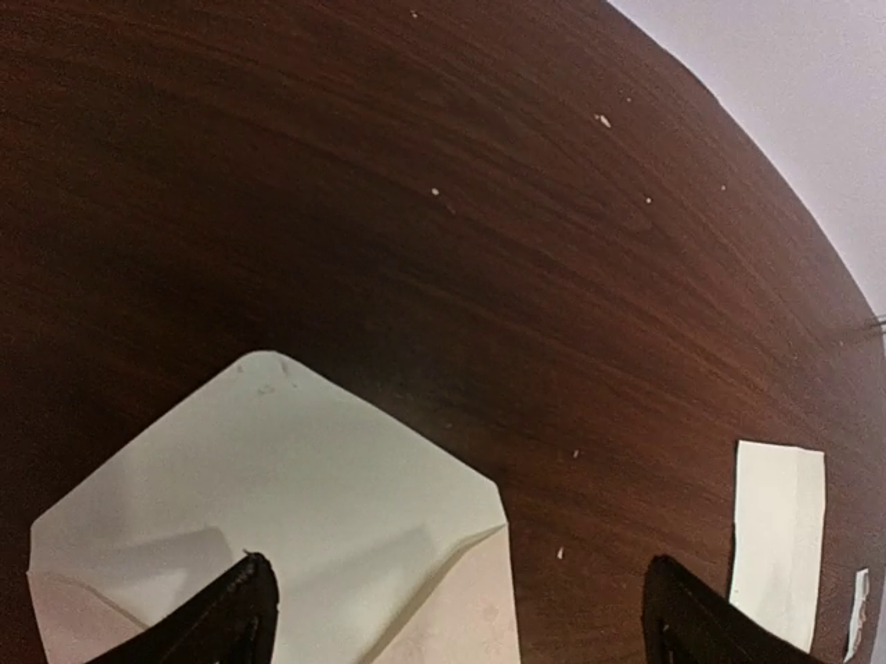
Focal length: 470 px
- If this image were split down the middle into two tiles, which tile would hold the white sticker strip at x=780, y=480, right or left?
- Right.
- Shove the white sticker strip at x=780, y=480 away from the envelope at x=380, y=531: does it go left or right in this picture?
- Right.
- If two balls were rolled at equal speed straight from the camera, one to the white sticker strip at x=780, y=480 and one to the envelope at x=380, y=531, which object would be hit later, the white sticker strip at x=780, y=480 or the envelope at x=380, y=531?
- The white sticker strip.
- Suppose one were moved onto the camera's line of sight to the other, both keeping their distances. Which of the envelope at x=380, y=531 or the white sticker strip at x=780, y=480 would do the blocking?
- The envelope.
